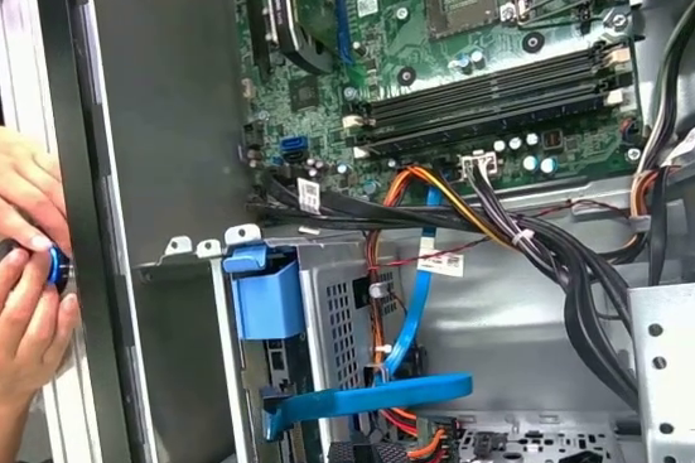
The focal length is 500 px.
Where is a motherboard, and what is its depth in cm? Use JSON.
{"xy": [381, 68], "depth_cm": 32.2}
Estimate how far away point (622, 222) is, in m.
0.281
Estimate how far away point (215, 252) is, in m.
0.212
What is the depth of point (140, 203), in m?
0.237
